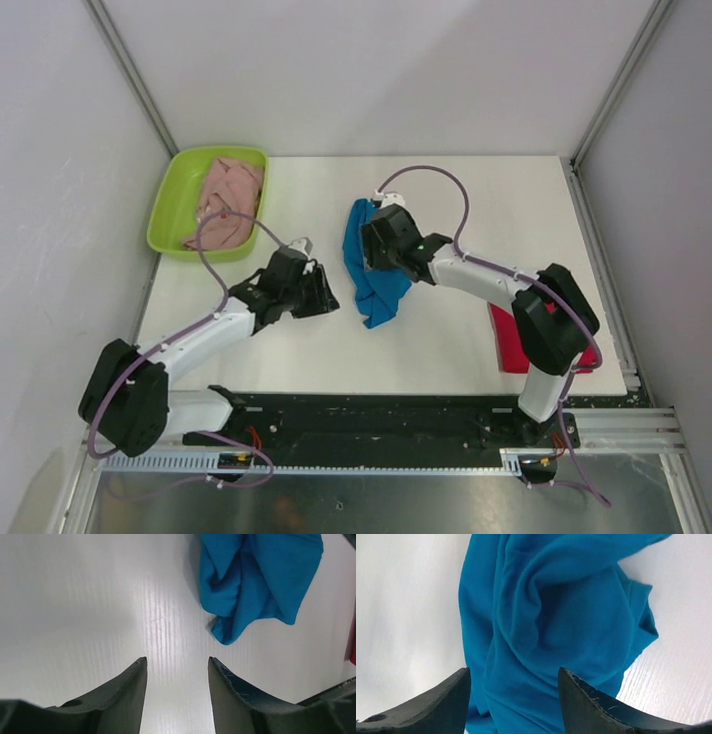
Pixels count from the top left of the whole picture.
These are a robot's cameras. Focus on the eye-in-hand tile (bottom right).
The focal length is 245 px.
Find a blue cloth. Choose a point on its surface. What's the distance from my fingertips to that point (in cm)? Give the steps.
Where the fingertips would meet: pixel (513, 674), depth ≈ 14.9 cm
Blue cloth: pixel (562, 614), depth ≈ 16.2 cm
Ahead = object depth - fingertip depth = 16.2 - 14.9 = 1.3 cm
Right of the fingertips ≈ 3.3 cm
Down from the fingertips ≈ -3.8 cm
Total distance = √(ahead² + right² + down²) = √(1.3² + 3.3² + (-3.8)²) = 5.2 cm
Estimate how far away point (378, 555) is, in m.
0.260
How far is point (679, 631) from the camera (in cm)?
21.1
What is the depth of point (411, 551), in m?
0.252
